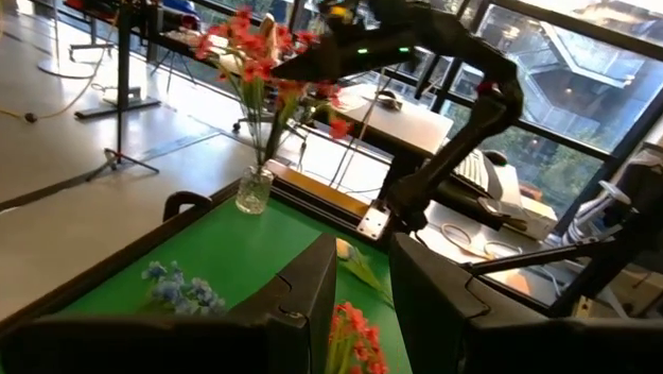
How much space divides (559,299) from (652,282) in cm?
286.1

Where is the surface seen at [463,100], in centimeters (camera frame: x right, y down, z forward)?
(124.2, -81.6, 323.8)

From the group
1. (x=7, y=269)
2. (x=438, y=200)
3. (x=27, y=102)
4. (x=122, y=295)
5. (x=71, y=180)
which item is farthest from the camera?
(x=27, y=102)

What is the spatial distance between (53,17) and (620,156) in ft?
18.45

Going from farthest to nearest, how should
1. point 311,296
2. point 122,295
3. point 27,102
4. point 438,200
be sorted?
point 27,102 > point 438,200 > point 122,295 > point 311,296

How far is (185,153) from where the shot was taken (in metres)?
2.50

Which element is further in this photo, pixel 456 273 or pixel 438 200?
pixel 438 200

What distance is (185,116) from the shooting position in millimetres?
3041

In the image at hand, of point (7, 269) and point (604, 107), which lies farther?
point (604, 107)

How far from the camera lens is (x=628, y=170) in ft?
8.07

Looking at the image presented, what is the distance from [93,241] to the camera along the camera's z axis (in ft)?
5.18

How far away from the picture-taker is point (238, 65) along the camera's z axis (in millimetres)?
539

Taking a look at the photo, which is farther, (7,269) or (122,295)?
(7,269)

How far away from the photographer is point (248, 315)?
58 millimetres

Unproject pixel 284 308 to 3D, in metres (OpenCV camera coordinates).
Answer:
(-0.008, 0.022, 0.061)

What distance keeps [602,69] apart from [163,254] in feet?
12.04

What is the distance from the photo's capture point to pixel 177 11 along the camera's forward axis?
7.733 feet

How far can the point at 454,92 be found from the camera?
3.23 meters

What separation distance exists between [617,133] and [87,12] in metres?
4.16

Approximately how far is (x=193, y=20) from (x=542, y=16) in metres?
2.85

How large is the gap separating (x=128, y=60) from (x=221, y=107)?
1041mm

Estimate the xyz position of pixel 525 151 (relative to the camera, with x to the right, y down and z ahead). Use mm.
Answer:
(1862, -340, 3276)

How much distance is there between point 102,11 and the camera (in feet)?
6.51
